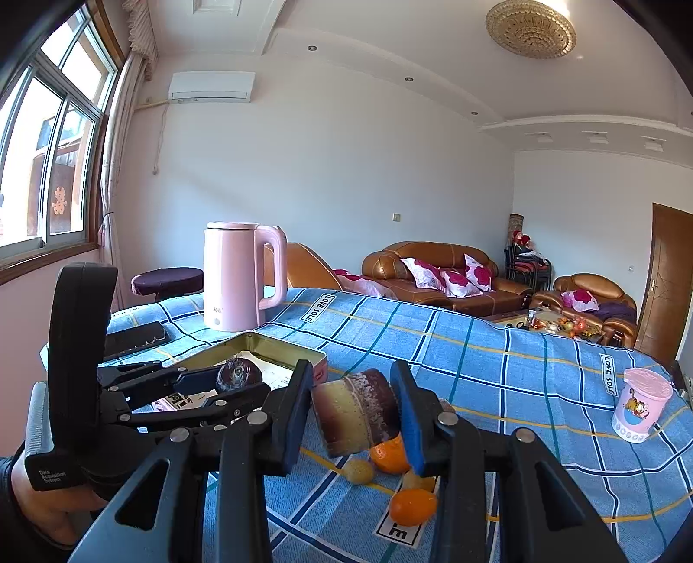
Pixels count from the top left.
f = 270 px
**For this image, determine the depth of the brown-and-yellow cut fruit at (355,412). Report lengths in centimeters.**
9.3

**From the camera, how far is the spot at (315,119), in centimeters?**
219.4

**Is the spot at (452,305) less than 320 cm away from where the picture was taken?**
Yep

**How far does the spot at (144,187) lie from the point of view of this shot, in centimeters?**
166.8

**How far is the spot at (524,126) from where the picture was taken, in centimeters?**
259.1

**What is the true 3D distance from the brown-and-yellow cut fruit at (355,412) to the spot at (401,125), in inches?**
130.4

